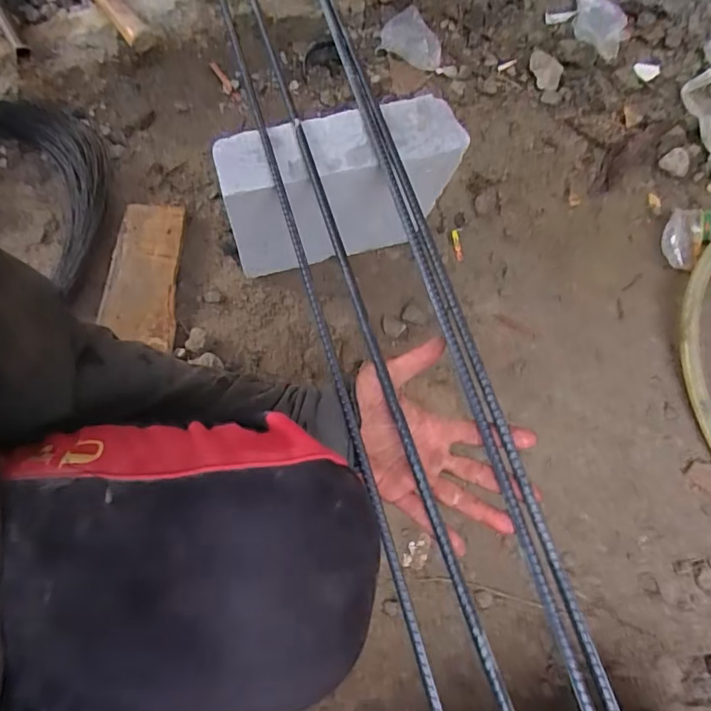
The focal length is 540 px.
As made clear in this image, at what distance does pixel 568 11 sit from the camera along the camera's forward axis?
905 mm

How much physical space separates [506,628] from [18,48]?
0.926m

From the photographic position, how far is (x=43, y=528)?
0.259 m

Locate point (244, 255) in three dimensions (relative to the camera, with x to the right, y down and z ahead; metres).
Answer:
(-0.141, -0.127, 0.664)

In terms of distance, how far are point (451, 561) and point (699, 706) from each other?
387mm

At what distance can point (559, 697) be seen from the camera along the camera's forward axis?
1.925 ft

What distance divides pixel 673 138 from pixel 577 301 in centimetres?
34.0

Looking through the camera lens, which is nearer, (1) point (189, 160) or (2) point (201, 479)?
(2) point (201, 479)

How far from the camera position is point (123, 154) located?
78.2cm

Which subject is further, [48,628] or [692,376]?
[692,376]

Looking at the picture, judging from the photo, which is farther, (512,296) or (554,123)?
(554,123)

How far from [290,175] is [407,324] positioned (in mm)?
259

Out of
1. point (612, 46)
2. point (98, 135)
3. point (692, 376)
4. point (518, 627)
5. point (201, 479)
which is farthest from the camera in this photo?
point (612, 46)

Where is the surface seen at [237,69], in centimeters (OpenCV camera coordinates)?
(-17.9, -43.3, 78.6)

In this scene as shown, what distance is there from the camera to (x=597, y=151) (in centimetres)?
83.2

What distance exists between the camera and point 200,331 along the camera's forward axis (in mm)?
681

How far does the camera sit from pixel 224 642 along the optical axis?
0.211 metres

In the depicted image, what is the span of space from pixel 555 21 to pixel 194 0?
59.5cm

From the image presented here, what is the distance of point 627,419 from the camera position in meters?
0.691

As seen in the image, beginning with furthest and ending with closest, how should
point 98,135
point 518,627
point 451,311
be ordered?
point 98,135 > point 518,627 > point 451,311

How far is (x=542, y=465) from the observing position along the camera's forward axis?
67.6 centimetres

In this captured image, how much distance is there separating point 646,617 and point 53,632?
0.607 meters

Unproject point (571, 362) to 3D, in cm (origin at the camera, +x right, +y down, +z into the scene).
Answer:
(28.2, 0.8, 71.5)
